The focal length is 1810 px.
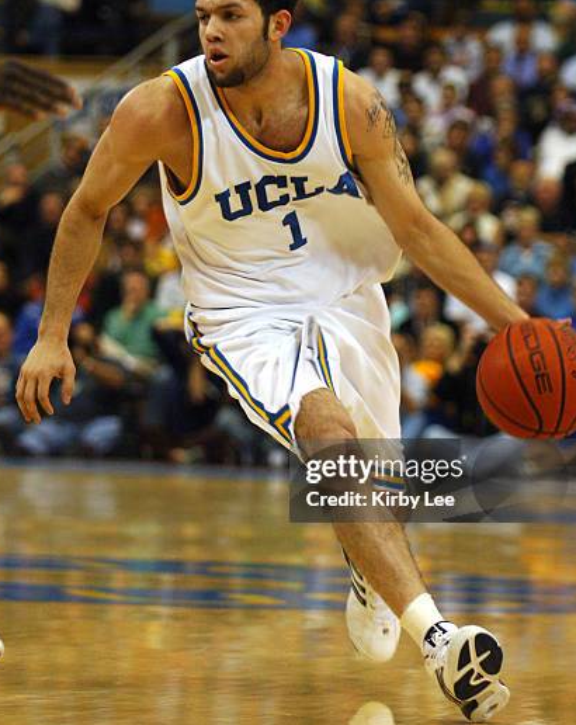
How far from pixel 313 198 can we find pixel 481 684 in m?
1.56

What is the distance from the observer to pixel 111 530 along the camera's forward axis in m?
8.56

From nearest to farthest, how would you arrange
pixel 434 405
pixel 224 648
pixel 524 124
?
pixel 224 648 < pixel 434 405 < pixel 524 124

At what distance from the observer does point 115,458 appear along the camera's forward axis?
12.9 m

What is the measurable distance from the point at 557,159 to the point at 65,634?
921 centimetres

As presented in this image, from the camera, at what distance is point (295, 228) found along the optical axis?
514 centimetres

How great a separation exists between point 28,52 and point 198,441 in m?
6.27

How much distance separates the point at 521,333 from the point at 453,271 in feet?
0.90

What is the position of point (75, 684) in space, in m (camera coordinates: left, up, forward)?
(0.55, -0.83, 4.65)

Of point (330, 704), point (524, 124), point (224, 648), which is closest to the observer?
point (330, 704)

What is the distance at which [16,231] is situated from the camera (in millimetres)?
15166

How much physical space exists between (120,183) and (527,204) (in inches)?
347

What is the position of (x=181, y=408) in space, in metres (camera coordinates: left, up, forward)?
(0.75, -0.32, 12.71)

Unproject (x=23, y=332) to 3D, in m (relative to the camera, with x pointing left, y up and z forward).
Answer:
(1.98, 0.23, 13.54)

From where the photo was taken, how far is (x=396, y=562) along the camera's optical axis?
14.7 ft

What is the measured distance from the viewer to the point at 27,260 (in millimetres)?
14810

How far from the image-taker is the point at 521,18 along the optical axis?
15.1 metres

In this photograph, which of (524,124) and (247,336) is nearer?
(247,336)

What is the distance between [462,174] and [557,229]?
934mm

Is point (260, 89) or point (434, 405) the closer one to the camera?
point (260, 89)

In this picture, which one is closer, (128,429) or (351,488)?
(351,488)

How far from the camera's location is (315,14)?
51.9ft

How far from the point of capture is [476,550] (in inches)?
316
